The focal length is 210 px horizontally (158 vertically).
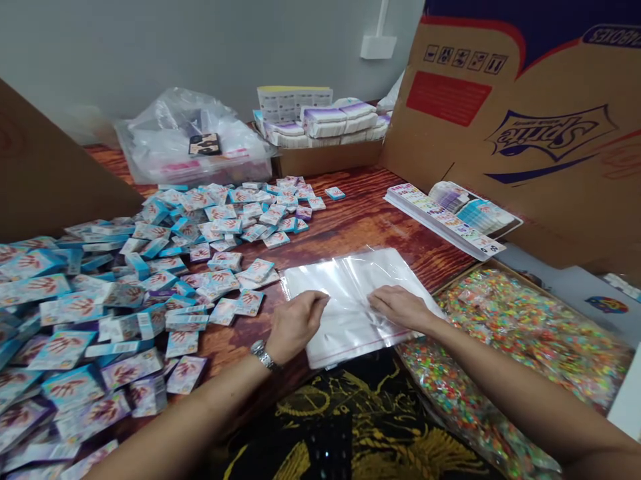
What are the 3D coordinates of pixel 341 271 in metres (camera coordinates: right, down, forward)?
(0.049, 0.095, 0.466)

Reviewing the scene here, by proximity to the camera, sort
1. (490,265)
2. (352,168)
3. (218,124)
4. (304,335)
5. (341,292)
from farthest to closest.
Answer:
(352,168), (218,124), (490,265), (341,292), (304,335)

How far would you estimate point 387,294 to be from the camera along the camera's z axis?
36.5 cm

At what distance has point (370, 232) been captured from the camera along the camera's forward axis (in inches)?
22.15

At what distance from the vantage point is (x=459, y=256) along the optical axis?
0.522 metres

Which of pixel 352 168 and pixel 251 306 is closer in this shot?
pixel 251 306

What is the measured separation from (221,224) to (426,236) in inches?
20.46

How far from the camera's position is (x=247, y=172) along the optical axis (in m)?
0.610

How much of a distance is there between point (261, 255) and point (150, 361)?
29.1cm

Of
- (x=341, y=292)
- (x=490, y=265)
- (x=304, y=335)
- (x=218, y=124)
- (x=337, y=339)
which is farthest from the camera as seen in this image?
(x=218, y=124)

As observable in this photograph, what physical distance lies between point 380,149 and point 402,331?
0.741 metres

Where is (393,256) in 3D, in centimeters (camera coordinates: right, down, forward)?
(18.0, 5.4, 50.0)

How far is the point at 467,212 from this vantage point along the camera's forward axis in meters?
0.537

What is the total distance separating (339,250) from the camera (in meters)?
0.517

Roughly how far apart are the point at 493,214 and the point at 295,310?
1.821 feet

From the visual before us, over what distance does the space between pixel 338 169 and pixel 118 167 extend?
69.2 cm

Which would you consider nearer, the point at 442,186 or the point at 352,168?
the point at 442,186

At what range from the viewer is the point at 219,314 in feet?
1.322

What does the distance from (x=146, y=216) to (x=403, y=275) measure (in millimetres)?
598

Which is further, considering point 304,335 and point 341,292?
point 341,292

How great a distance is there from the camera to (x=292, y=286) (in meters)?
0.446

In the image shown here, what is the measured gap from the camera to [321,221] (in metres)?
0.594

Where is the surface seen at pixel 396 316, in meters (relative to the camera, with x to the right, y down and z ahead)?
(0.125, 0.166, 0.336)
